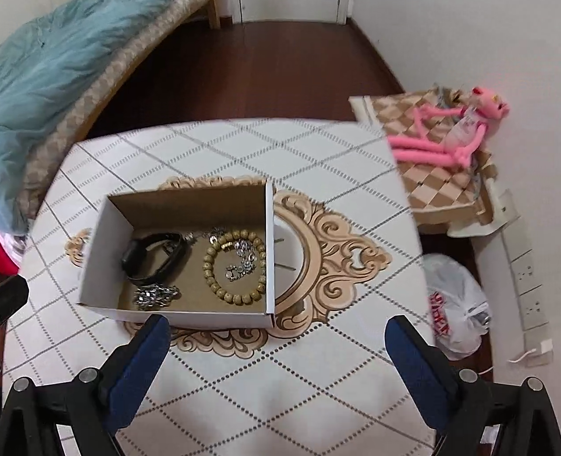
In this picture, how far from the camera is the point at (283, 165)?
=> 35 cm
What is the direct line distance between the point at (283, 165) and the point at (142, 216)?
=> 19 cm
The point at (435, 321) closer than the point at (390, 52)? Reply YES or NO.
=> YES
The point at (390, 52) and the point at (351, 392): distance?
=> 156 cm
Tell me the distance between the camera and the point at (142, 216).
=> 28 cm
How far is it from the point at (335, 18) over to the point at (435, 321)?
=> 234 cm
Which has more distance from the camera: the point at (335, 18) or the point at (351, 392)?
=> the point at (335, 18)
